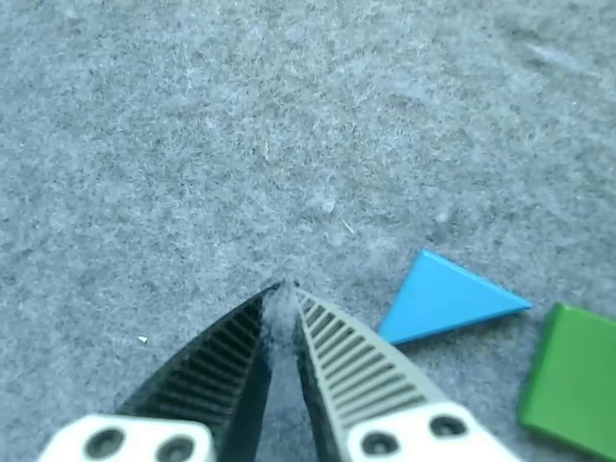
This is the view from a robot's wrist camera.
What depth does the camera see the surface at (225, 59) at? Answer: 6.4 in
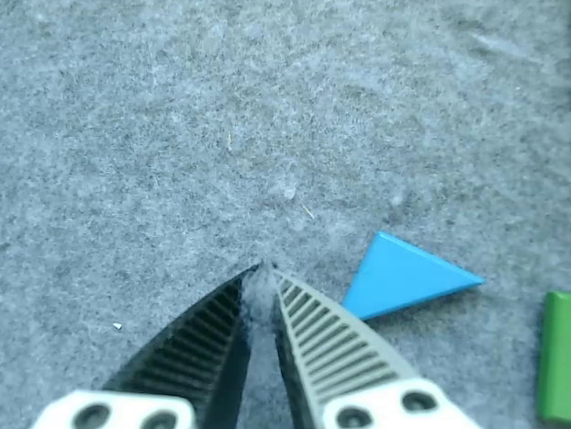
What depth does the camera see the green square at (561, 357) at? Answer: 4.5 in
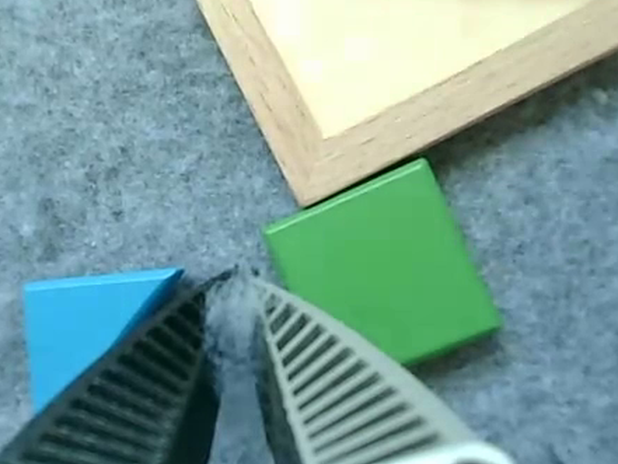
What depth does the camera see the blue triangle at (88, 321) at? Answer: 5.0 in
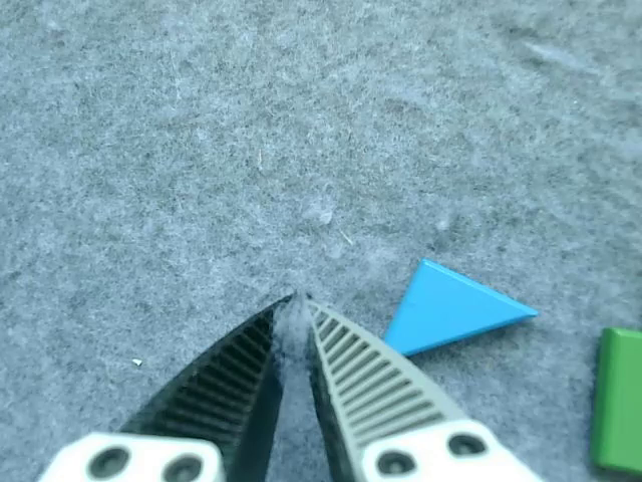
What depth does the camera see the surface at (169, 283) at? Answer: 6.1 in
